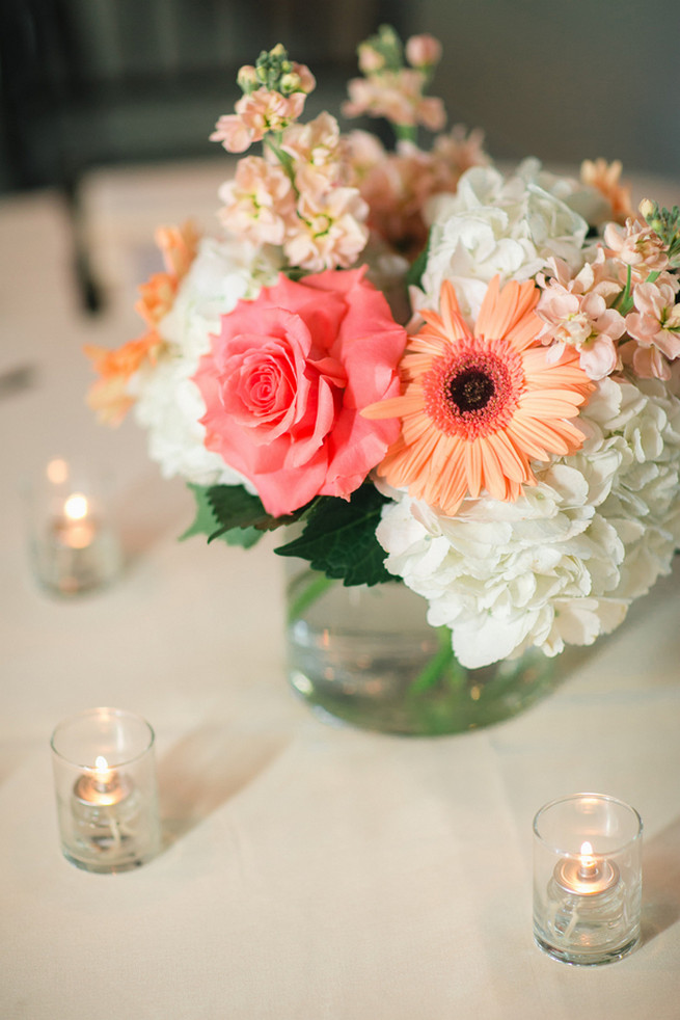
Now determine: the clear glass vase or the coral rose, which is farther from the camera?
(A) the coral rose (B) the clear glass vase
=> B
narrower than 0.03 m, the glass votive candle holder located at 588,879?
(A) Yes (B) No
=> B
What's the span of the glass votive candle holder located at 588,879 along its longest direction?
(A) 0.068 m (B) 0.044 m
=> A
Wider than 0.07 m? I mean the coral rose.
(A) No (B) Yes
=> B
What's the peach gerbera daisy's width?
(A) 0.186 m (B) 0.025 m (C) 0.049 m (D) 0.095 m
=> D
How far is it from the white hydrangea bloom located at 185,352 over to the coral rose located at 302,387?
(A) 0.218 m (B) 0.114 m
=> B
